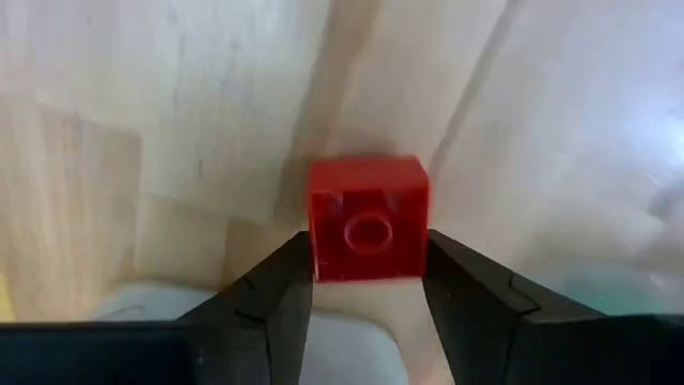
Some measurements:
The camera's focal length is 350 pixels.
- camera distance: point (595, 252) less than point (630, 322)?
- No.
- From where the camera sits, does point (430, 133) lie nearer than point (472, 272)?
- No.
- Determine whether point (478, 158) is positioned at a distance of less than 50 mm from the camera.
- No.
